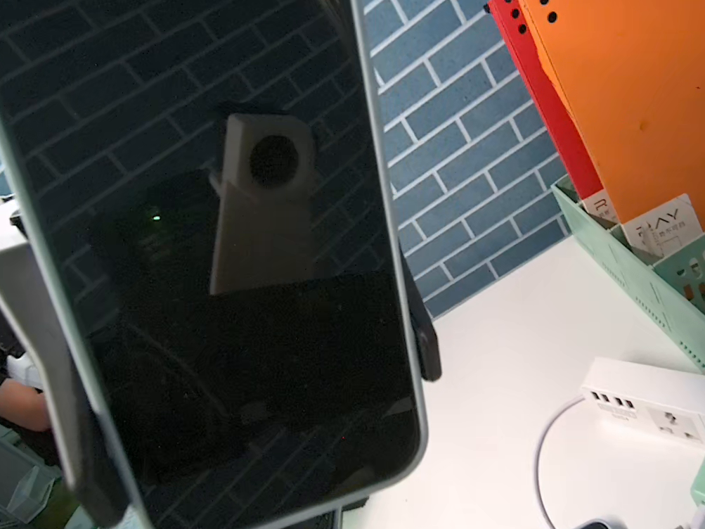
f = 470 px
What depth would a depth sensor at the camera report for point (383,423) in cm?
11.5 cm
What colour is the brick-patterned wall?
The brick-patterned wall is blue-grey with pale lines between the bricks.
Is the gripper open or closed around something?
The gripper is partly open, with its jaws on either side of a phone-like device with a dark screen.
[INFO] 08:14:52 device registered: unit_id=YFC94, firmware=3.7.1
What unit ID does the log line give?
The log line gives the unit ID as YFC94.
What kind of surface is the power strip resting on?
A white desk or tabletop
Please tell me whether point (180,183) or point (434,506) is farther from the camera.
point (434,506)
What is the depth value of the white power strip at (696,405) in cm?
29.9 cm
